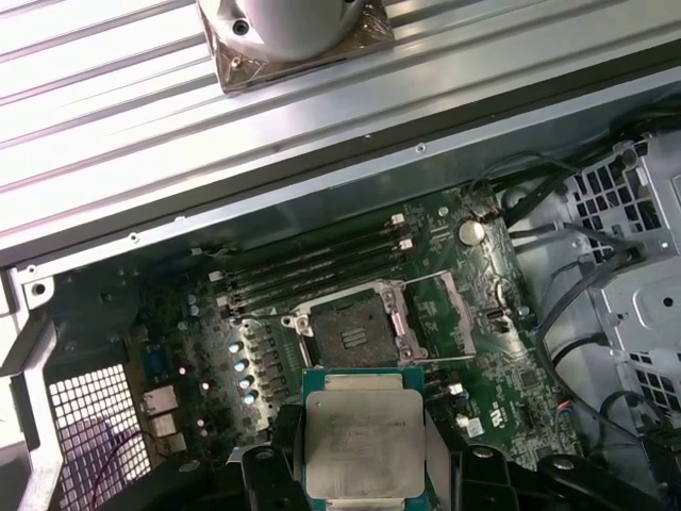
Which one is closer up, the small square silvery-topped cpu at x=364, y=441 or pixel x=121, y=184?
a. pixel x=121, y=184
b. the small square silvery-topped cpu at x=364, y=441
Answer: b.
Which one is closer up, pixel x=329, y=380 or pixel x=213, y=86?
a. pixel x=329, y=380
b. pixel x=213, y=86
Answer: a.
Measure how far pixel x=513, y=77 and the small square silvery-topped cpu at x=364, y=441 are from each other.
a. 89 cm
b. 55 cm
c. 34 cm
d. 143 cm
Answer: c.
Compute the depth of pixel x=331, y=102 in camera coordinates.
a. 65 cm
b. 37 cm
Answer: b.
Q: distance between pixel x=122, y=116 and pixel x=213, y=86?
a. 9 cm
b. 16 cm
Answer: a.
Determine whether pixel x=122, y=116 is positioned at a distance of less than 27 cm from the camera.
a. No
b. Yes
Answer: a.
Please report the distance between the lens and pixel x=513, y=77.
a. 247 cm
b. 131 cm
c. 36 cm
d. 69 cm
Answer: c.
Estimate the camera's range to pixel x=232, y=49.
a. 64 cm
b. 37 cm
Answer: b.
